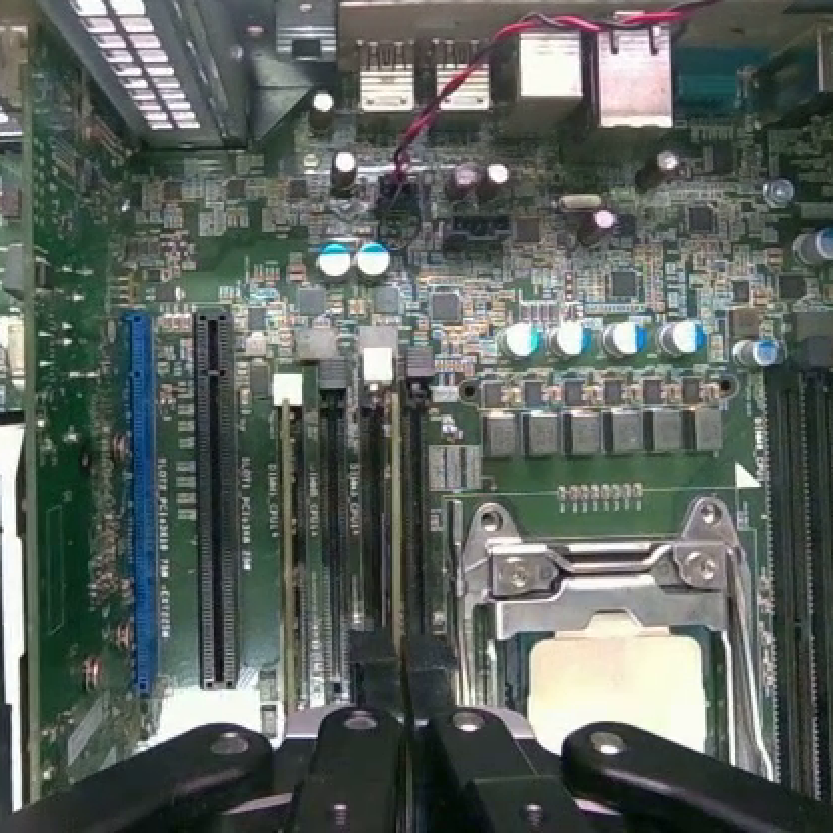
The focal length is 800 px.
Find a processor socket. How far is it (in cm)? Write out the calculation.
Pixel: (611, 643)
Edges: (529, 683), (703, 681)
Size in pixels = √((703 - 529)² + (683 - 681)²) = 174 px
Actual size ≈ 4.3 cm
Depth = focal length · actual size / size in pixels = 800 · 4.3 / 174 = 19.8 cm
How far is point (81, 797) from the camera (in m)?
0.087
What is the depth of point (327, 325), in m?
0.200
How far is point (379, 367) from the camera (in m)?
0.182
